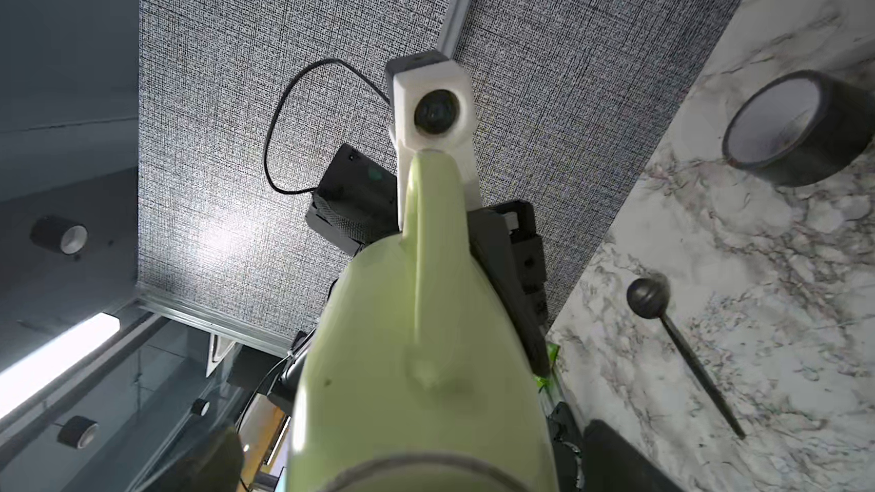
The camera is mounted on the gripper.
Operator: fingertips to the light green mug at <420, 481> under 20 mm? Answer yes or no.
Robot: no
